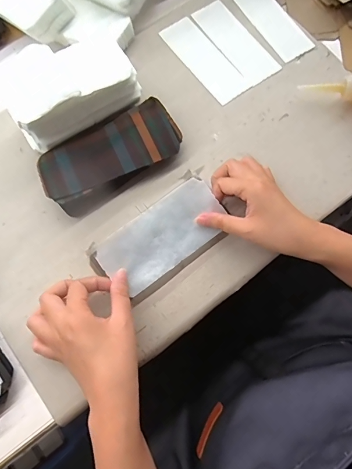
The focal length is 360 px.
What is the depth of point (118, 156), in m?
0.43
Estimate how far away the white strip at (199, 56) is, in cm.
50.6
